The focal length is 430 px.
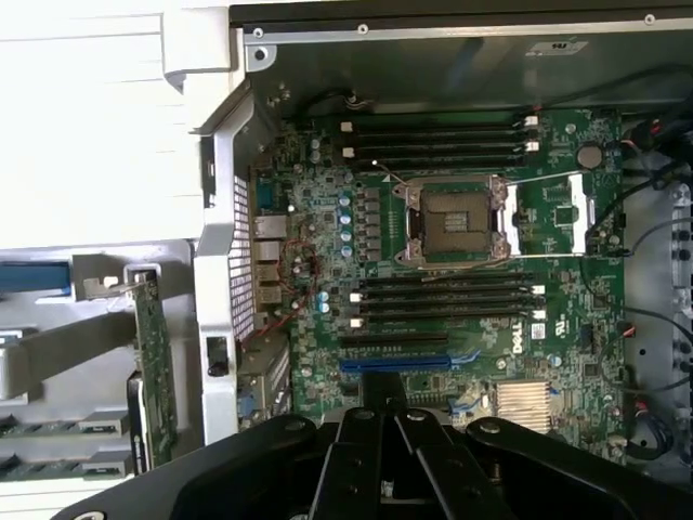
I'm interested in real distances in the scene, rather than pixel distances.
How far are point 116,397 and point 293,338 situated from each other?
0.17m

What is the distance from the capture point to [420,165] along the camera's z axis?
357mm

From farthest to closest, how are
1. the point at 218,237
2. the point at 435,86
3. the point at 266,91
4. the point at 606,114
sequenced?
the point at 606,114 > the point at 435,86 > the point at 266,91 > the point at 218,237

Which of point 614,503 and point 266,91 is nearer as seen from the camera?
point 614,503

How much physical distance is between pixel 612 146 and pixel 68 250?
0.48 meters

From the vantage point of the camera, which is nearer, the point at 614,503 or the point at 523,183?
the point at 614,503

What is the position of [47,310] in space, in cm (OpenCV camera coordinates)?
(-26.0, 4.0, 36.7)

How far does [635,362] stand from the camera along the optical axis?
379mm

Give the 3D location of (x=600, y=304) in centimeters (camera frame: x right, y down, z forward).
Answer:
(21.9, 3.4, 36.3)

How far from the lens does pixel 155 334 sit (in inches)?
12.84

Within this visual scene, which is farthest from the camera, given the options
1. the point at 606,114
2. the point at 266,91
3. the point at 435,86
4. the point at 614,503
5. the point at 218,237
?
the point at 606,114

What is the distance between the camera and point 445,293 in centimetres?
35.9

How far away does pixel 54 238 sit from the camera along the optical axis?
37.2 centimetres

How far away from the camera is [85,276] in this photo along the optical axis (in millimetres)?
346

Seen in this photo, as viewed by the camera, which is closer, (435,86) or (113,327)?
(435,86)

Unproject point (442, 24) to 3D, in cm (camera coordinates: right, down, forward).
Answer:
(4.6, -11.6, 20.3)

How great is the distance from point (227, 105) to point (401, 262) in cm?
19.7

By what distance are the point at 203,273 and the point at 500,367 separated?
0.886 feet

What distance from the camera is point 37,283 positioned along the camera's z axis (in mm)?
305

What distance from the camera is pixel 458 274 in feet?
1.18

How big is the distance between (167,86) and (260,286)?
194mm

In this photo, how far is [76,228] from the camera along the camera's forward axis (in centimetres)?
37.2

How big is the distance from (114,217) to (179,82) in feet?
0.67
